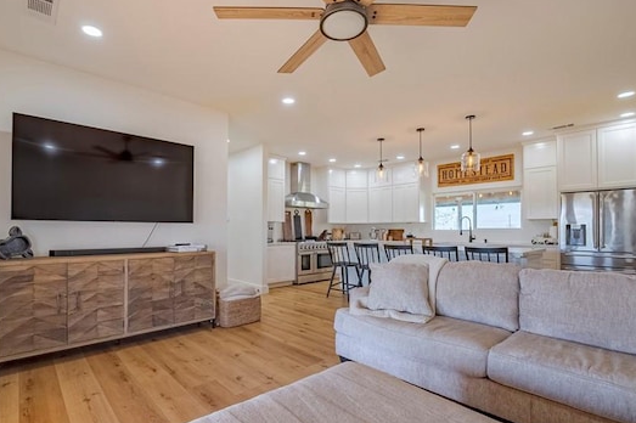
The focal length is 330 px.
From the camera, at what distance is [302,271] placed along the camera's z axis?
257 inches

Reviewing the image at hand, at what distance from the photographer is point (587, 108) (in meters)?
4.30

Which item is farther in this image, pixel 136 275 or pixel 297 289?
pixel 297 289

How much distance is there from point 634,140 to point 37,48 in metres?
6.83

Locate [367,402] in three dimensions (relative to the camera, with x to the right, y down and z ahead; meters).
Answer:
(0.18, 0.73, 1.23)

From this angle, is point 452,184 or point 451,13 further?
point 452,184

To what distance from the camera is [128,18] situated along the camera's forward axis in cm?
233

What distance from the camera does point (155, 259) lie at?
3098mm

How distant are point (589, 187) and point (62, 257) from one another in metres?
6.47

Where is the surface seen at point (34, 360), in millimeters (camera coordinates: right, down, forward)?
(-2383, 1254, 2566)

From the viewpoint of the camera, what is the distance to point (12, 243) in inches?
99.7

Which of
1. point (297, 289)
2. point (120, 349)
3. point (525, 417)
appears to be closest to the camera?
point (525, 417)

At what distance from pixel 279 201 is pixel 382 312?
434 centimetres

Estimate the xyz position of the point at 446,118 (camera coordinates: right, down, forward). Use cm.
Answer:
(170, -122, 457)

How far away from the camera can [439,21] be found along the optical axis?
198 centimetres

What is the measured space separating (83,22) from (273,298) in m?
4.08

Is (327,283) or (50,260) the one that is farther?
(327,283)

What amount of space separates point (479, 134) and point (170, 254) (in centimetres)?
480

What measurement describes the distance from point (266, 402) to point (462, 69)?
3238mm

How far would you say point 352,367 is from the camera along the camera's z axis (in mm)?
1535

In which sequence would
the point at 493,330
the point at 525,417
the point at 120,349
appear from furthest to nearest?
1. the point at 120,349
2. the point at 493,330
3. the point at 525,417

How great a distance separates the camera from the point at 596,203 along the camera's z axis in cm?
482

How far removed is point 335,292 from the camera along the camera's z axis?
574cm
